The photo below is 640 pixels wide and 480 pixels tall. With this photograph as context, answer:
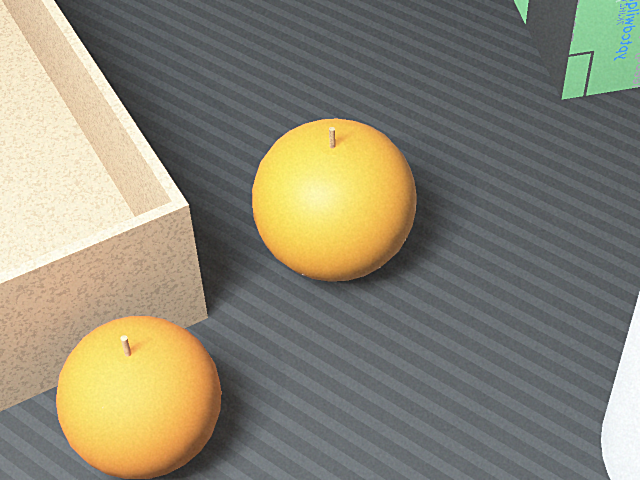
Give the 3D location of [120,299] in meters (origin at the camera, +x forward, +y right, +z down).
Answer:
(0.494, -0.082, 0.024)

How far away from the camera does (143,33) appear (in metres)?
0.660

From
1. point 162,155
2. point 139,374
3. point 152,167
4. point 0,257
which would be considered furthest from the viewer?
point 162,155

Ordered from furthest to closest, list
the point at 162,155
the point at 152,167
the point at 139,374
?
the point at 162,155 → the point at 152,167 → the point at 139,374

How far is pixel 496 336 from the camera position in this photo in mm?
521

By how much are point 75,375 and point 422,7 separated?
318 millimetres

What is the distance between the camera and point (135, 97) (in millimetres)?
627

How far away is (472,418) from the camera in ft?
1.624

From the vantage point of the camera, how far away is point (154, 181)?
0.493 meters

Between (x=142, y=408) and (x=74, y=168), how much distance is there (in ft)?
0.613

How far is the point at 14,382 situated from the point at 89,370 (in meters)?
0.063

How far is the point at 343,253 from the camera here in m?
0.504

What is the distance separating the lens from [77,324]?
0.491 metres

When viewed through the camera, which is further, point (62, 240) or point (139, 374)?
point (62, 240)

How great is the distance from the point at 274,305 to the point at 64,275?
0.106m

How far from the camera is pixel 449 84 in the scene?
2.054 feet

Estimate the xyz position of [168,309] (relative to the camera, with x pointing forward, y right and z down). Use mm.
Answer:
(515, -65, 30)

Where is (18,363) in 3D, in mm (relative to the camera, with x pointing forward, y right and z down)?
(489, -123, 50)

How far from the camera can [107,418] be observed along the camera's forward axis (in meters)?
0.442

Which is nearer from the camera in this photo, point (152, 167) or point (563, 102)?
point (152, 167)

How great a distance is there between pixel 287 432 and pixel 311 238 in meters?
0.081

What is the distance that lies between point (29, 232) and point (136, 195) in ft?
0.198
